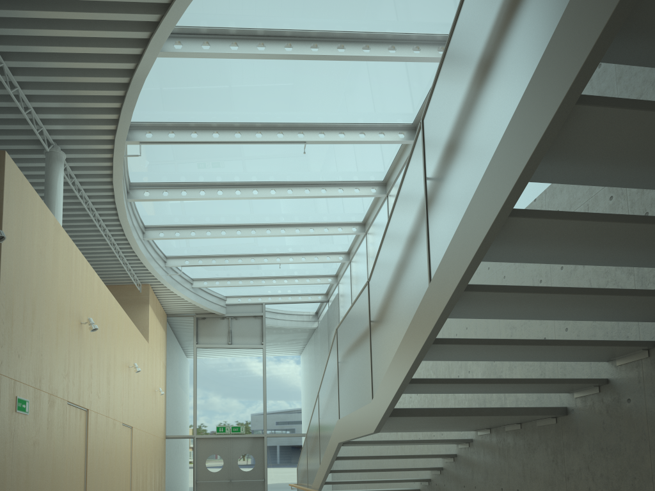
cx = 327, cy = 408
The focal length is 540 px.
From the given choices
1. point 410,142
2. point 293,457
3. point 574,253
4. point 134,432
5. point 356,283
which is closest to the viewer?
point 574,253

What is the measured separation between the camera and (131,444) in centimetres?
1064

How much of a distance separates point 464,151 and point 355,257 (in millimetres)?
10221

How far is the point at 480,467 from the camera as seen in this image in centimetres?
596

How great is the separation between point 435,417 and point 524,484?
4.66 feet

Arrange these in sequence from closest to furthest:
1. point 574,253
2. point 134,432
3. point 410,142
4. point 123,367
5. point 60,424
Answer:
point 574,253, point 60,424, point 410,142, point 123,367, point 134,432

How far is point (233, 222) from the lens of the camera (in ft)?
35.7

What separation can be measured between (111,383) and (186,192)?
3561 millimetres

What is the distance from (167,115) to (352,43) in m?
2.65

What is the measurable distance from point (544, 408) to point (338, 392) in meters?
2.22

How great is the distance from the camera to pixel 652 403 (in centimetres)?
345

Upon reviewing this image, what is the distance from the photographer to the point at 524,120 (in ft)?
6.40

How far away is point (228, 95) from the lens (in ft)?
22.9

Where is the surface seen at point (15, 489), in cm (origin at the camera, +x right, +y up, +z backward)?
(-295, -77, -514)

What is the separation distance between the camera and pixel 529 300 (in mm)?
2886

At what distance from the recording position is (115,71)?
5.76 meters

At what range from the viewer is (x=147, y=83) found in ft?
21.7

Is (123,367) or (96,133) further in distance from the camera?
(123,367)

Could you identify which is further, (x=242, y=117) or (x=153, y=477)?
(x=153, y=477)

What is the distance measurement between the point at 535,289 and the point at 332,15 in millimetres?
4828

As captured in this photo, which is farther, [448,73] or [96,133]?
[96,133]

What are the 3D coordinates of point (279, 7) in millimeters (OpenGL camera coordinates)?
(-503, 4169, -5659)

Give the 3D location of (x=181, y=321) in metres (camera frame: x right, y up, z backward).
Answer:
(-4.23, 2.51, -15.73)
